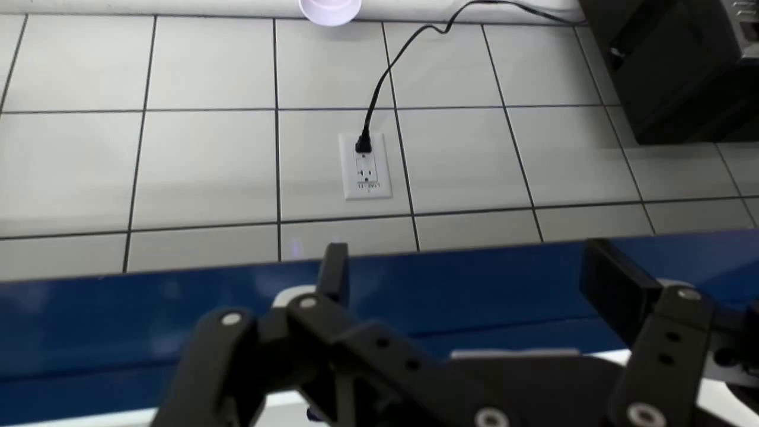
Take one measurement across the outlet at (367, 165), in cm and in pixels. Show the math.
Actual size ~ 7.2 cm
Opposite edges: (342, 168), (387, 163)
Size in pixels = sqrt((387 - 342)**2 + (168 - 163)**2) = 45 px
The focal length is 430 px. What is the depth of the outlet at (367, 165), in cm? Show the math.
Depth = focal length * actual size / size in pixels = 430 * 7.2 / 45 = 68.8 cm
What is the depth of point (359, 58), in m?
0.781
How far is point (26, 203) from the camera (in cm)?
59.2
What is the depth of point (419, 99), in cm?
76.3
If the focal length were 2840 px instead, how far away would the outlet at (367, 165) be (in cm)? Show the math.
Depth = focal length * actual size / size in pixels = 2840 * 7.2 / 45 = 454.4 cm
